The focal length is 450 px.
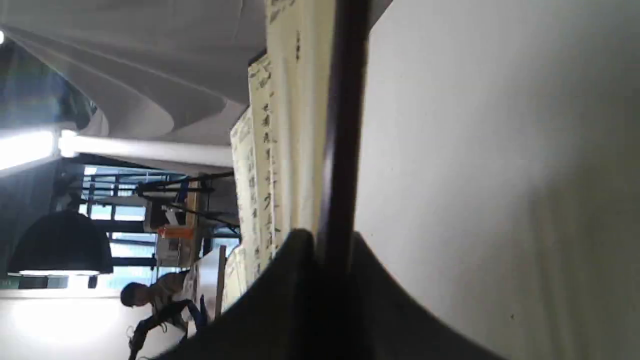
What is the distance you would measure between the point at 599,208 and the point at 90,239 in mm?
3898

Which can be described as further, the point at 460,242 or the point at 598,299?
the point at 460,242

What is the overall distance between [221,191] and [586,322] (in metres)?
2.965

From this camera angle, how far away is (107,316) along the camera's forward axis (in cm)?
387.0

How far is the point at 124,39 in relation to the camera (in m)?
1.932

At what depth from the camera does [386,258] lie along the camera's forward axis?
0.428 m

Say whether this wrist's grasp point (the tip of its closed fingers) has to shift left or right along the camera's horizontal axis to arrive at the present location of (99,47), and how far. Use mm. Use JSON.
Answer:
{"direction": "left", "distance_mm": 979}

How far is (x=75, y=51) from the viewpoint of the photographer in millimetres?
2032

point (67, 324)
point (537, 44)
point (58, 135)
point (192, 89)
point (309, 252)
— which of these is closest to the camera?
point (309, 252)

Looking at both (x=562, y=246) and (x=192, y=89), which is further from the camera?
(x=192, y=89)

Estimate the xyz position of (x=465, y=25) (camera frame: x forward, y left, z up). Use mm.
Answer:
(333, -102, 93)

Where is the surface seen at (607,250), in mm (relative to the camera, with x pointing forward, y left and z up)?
(216, -133, -45)

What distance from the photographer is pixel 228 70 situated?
2120 millimetres

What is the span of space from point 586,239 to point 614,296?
1.12 inches

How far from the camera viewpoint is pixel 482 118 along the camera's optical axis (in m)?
0.307

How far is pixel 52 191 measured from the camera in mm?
4858

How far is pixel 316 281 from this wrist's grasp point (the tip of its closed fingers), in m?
0.027

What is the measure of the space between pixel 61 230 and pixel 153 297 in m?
0.911

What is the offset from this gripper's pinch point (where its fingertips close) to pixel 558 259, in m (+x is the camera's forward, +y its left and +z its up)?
(0.122, -0.123, -0.026)

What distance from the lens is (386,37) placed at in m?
0.461

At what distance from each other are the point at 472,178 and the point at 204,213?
9.796 ft

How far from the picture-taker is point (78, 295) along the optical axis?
3974 mm

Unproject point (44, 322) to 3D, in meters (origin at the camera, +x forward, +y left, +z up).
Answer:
(3.754, 2.292, -1.375)

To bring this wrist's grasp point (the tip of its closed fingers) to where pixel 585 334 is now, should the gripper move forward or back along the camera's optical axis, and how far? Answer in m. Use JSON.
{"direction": "forward", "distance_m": 0.104}

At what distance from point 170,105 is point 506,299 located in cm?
239.4

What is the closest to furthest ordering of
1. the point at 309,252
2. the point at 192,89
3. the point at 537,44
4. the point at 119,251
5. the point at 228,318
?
the point at 228,318 < the point at 309,252 < the point at 537,44 < the point at 192,89 < the point at 119,251

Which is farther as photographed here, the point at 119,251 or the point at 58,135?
the point at 119,251
